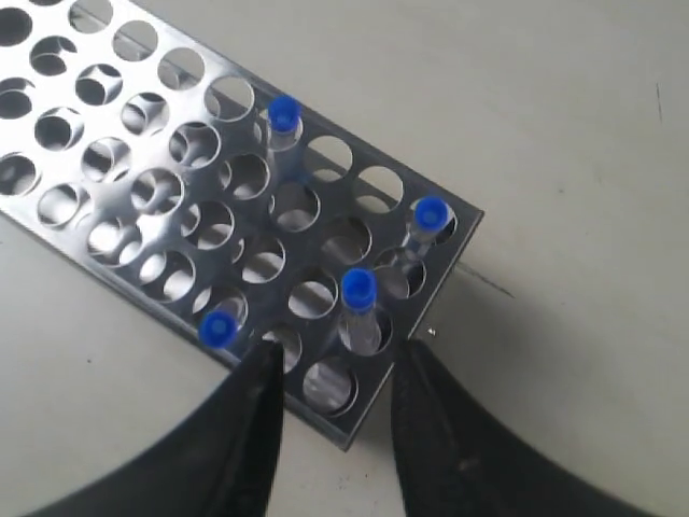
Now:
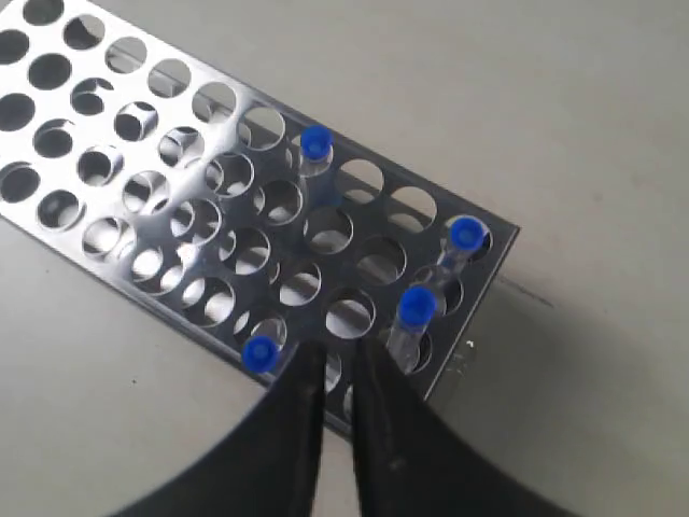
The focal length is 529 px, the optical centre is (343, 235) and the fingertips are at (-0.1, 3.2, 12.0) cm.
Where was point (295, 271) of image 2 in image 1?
[259, 250]
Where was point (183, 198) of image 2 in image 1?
[146, 168]
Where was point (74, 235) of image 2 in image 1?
[30, 202]
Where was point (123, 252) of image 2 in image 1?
[80, 224]
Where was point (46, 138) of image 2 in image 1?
[3, 99]
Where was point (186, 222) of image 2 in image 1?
[148, 197]
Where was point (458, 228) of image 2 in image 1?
[422, 209]
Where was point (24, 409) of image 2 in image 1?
out of view
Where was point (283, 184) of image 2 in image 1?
[251, 161]
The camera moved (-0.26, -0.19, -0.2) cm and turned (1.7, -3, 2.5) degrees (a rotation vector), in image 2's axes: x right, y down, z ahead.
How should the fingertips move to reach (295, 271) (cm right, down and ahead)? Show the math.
Match in image 1: (259, 250)
Lens distortion: small
Corrected for the turn = (259, 250) rotated by (-1.7, 3, -2.5) degrees = (288, 269)
Shift in x = 288 - 295 = -7 px, too small to triangulate
Depth ≈ 22.1 cm
Right of the camera = (x - centre x) * depth / focal length = (295 - 343) * 22.1 / 529 = -2.0 cm
Down from the camera = (y - centre y) * depth / focal length = (271 - 235) * 22.1 / 529 = 1.5 cm
Offset = (right, down, depth) - fingertips = (-2.0, 1.5, 22.1) - (-0.1, 3.2, 12.0) = (-1.9, -1.7, 10.1) cm
Is that point where the fingertips would close? no
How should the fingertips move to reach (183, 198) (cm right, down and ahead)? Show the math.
Match in image 1: (146, 168)
Lens distortion: small
Corrected for the turn = (146, 168) rotated by (-1.7, 3, -2.5) degrees = (175, 193)
Shift in x = 175 - 183 = -8 px, too small to triangulate
Depth ≈ 23.3 cm
Right of the camera = (x - centre x) * depth / focal length = (183 - 343) * 23.3 / 529 = -7.0 cm
Down from the camera = (y - centre y) * depth / focal length = (198 - 235) * 23.3 / 529 = -1.6 cm
Offset = (right, down, depth) - fingertips = (-7.0, -1.6, 23.3) - (-0.1, 3.2, 12.0) = (-6.9, -4.8, 11.3) cm
Is that point where the fingertips would close? no
